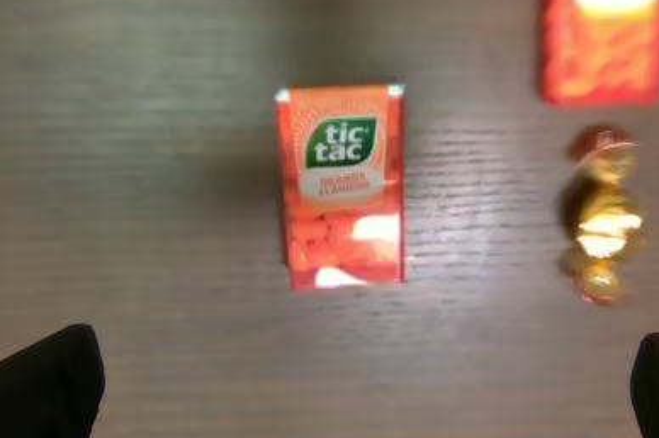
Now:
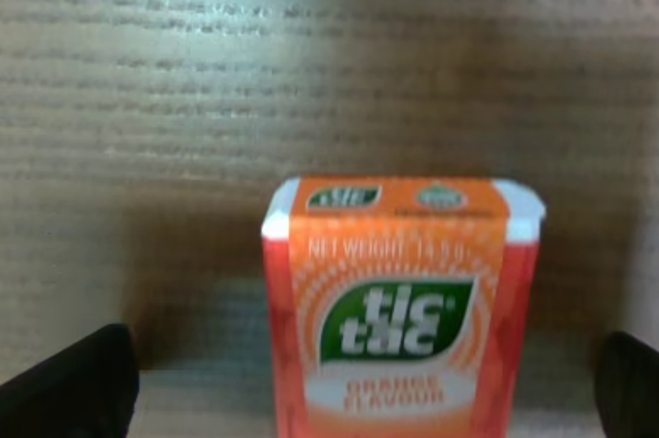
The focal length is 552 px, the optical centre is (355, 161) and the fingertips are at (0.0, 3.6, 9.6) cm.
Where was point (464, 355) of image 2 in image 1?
[376, 159]
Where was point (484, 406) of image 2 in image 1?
[390, 187]
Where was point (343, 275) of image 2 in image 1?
[315, 118]
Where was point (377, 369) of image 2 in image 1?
[334, 170]
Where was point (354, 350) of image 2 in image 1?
[323, 159]
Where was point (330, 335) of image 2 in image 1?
[310, 151]
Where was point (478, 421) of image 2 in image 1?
[387, 196]
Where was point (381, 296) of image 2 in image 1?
[333, 128]
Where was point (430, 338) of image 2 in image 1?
[359, 150]
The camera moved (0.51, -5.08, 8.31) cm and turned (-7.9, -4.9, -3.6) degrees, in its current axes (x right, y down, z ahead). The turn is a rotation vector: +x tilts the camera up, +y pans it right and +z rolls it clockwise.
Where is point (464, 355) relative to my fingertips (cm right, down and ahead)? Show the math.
In image 1: (376, 159)
Lens distortion: small
Without the rotation = (376, 159) rotated by (7.9, 4.9, 3.6) degrees = (427, 85)
Disparity in y = 85 − 355 = -270 px
Pixels from centre = 85 − 161 = -76 px
Depth = (focal length × move down − pixels from centre × move ahead) ÷ disparity = (552 × (-5.08) − (-76) × 8.31) ÷ (-270) = (-2804.16 − (-631.56)) ÷ (-270) = -2172.6 ÷ (-270) = 8.0 cm
Right of the camera = (x − centre x) × depth ÷ focal length = (464 − 355) × 8.0 ÷ 552 = 1.6 cm
Down from the camera = (y − centre y) × depth ÷ focal length = (355 − 161) × 8.0 ÷ 552 = 2.8 cm
From the fingertips = (right, down, depth) − fingertips = (1.6, 2.8, 8.0) − (0.0, 3.6, 9.6) = (1.6, -0.8, -1.6) cm
Between the fingers? maybe
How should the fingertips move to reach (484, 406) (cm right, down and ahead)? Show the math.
In image 1: (390, 187)
Lens distortion: small
Without the rotation = (390, 187) rotated by (7.9, 4.9, 3.6) degrees = (439, 114)
Disparity in y = 114 − 406 = -292 px
Pixels from centre = 114 − 161 = -47 px
Depth = (focal length × move down − pixels from centre × move ahead) ÷ disparity = (552 × (-5.08) − (-47) × 8.31) ÷ (-292) = (-2804.16 − (-390.57)) ÷ (-292) = -2413.59 ÷ (-292) = 8.3 cm
Right of the camera = (x − centre x) × depth ÷ focal length = (484 − 355) × 8.3 ÷ 552 = 1.9 cm
Down from the camera = (y − centre y) × depth ÷ focal length = (406 − 161) × 8.3 ÷ 552 = 3.7 cm
From the fingertips = (right, down, depth) − fingertips = (1.9, 3.7, 8.3) − (0.0, 3.6, 9.6) = (1.9, 0.1, -1.3) cm
Between the fingers? maybe
